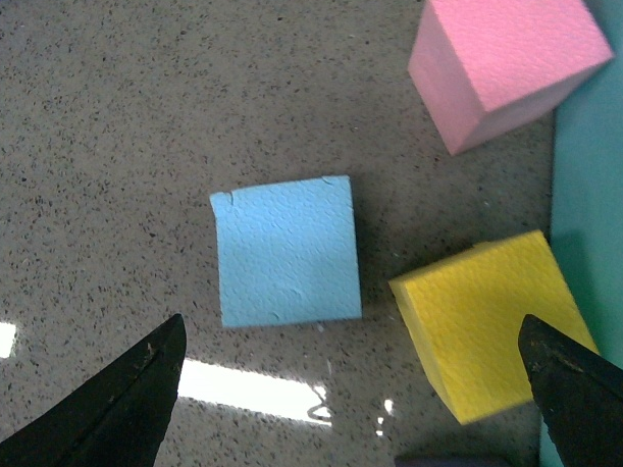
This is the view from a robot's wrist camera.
point 256,329 observed depth:
0.22 m
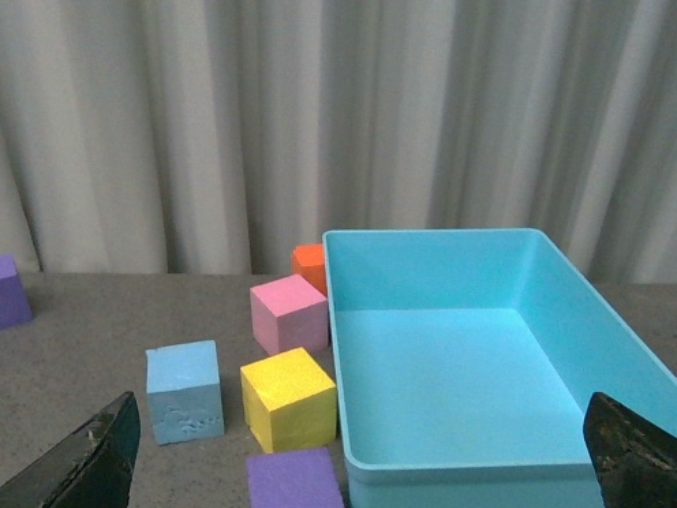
point 537,85 observed depth:
0.64 m
